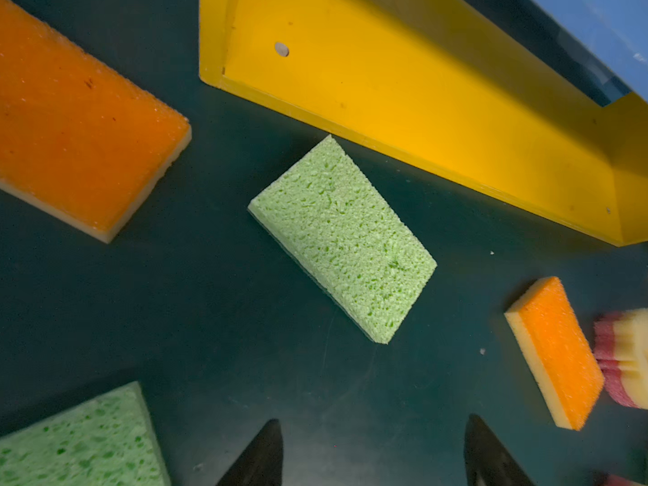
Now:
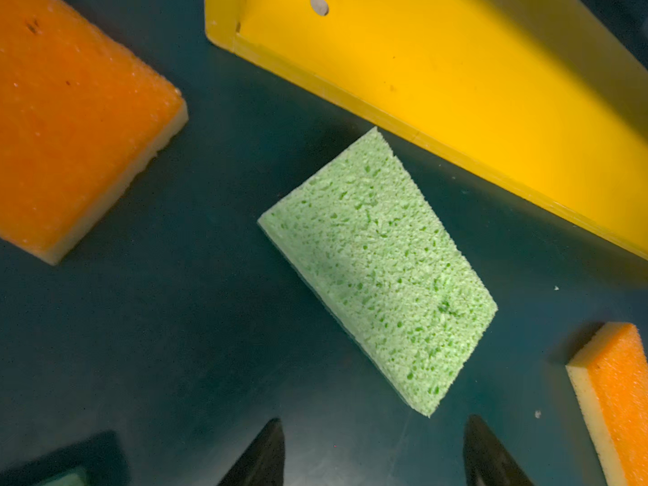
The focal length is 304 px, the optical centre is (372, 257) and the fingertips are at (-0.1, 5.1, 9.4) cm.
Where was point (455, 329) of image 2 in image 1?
[403, 280]
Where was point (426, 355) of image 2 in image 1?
[381, 298]
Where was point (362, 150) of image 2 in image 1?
[321, 151]
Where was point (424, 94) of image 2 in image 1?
[368, 108]
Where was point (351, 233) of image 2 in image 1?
[318, 212]
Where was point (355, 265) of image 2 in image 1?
[322, 234]
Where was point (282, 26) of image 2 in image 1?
[255, 67]
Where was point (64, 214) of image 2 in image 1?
[117, 206]
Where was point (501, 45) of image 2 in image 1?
[430, 66]
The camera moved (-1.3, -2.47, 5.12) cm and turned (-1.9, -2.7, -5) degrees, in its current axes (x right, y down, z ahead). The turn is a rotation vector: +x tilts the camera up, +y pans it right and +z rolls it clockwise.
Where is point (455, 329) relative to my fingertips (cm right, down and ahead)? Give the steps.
In image 1: (403, 280)
Lens distortion: small
With the camera's turn undone = (403, 280) rotated by (1.9, 2.7, 5) degrees = (416, 273)
Shift in y = 273 - 329 = -56 px
Pixels from centre = 273 - 257 = 16 px
Depth = (focal length * move down - pixels from centre * move ahead) / shift = (304 * (-2.47) - 16 * 5.12) / (-56) = (-750.88 - 81.92) / (-56) = -832.8 / (-56) = 14.9 cm
Right of the camera ~ 4.1 cm
Down from the camera ~ 3.3 cm
Offset = (right, down, depth) - fingertips = (4.1, 3.3, 14.9) - (-0.1, 5.1, 9.4) = (4.2, -1.8, 5.5) cm
Would the fingertips close on that exact spot? no
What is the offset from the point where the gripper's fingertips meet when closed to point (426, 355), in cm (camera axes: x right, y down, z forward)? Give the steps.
In image 1: (381, 298)
Lens distortion: small
With the camera's turn undone = (381, 298) rotated by (1.9, 2.7, 5) degrees = (392, 289)
Shift in y = 289 - 355 = -66 px
Pixels from centre = 289 - 257 = 32 px
Depth = (focal length * move down - pixels from centre * move ahead) / shift = (304 * (-2.47) - 32 * 5.12) / (-66) = (-750.88 - 163.84) / (-66) = -914.72 / (-66) = 13.9 cm
Right of the camera ~ 2.4 cm
Down from the camera ~ 4.2 cm
Offset = (right, down, depth) - fingertips = (2.4, 4.2, 13.9) - (-0.1, 5.1, 9.4) = (2.5, -0.9, 4.5) cm
Would the fingertips close on that exact spot? no
